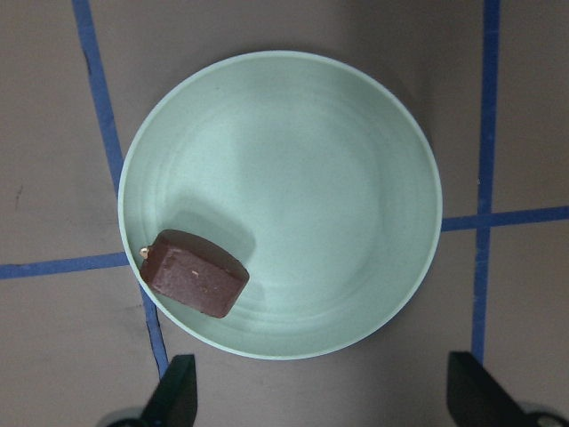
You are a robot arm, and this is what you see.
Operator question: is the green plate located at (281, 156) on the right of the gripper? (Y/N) N
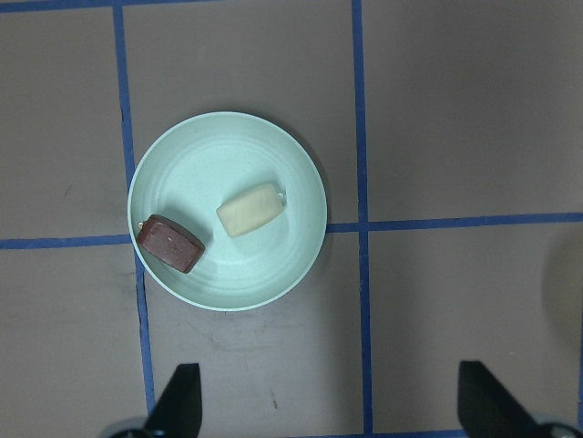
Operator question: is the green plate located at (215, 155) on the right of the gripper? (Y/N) N
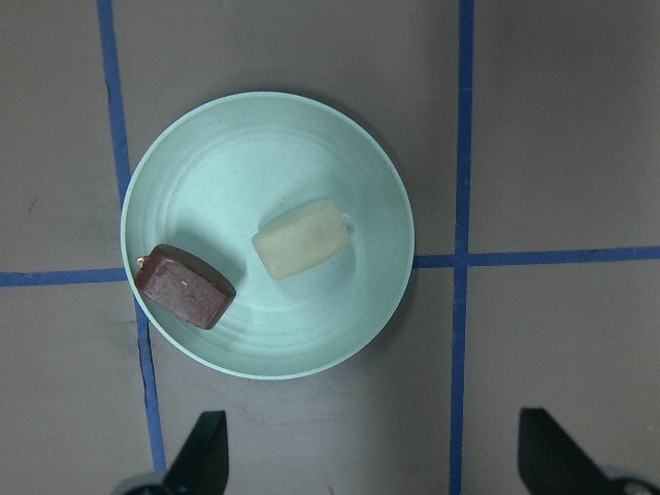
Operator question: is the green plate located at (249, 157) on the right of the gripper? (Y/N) N
